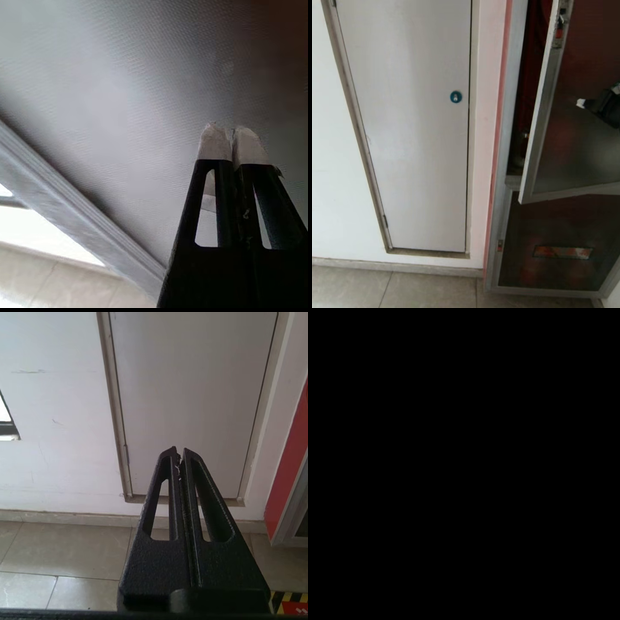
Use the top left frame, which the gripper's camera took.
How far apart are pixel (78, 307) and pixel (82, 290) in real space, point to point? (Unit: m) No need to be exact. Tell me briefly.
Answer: Taking depth into account, pixel (78, 307) and pixel (82, 290) are 0.1 m apart.
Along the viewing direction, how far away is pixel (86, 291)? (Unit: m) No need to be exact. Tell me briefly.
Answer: Relative to the camera, pixel (86, 291) sits at a depth of 2.0 m.
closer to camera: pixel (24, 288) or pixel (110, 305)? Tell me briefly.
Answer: Depth-wise, of pixel (24, 288) and pixel (110, 305), the nearer is pixel (110, 305).
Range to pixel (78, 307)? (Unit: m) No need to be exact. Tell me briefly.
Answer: Seen from the camera, pixel (78, 307) lies at a depth of 1.9 m.
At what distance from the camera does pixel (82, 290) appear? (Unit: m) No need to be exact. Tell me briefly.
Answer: The distance from the camera to pixel (82, 290) is 2.0 m.
